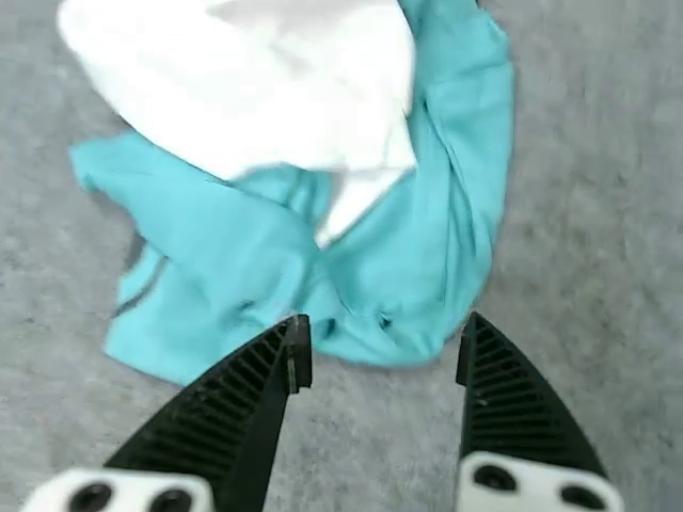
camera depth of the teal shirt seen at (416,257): 0.232 m
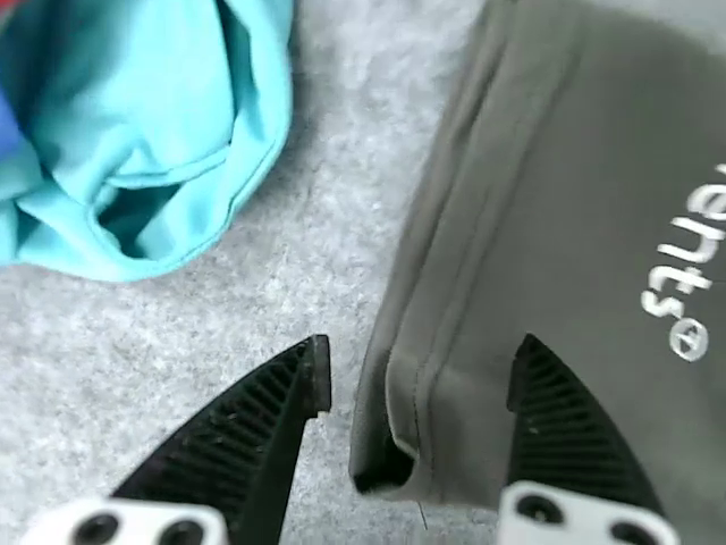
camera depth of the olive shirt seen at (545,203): 0.137 m
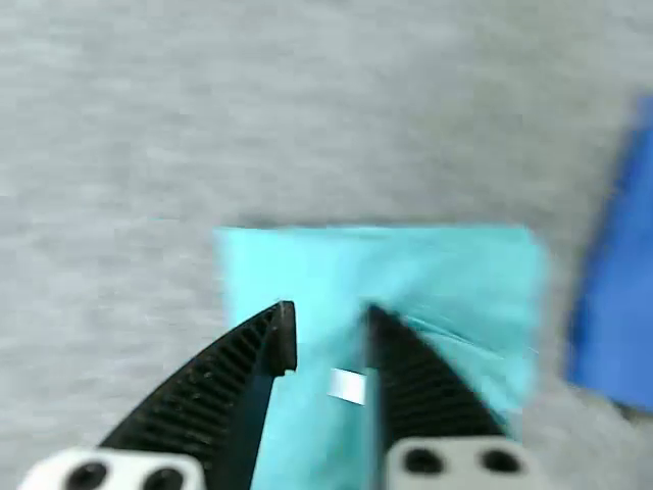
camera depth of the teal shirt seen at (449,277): 0.247 m
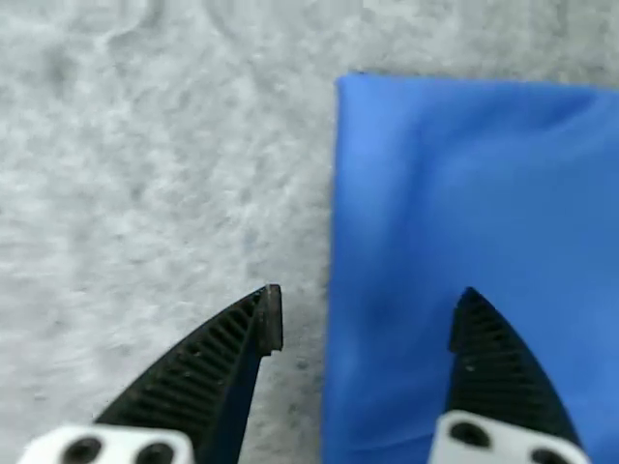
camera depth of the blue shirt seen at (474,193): 0.146 m
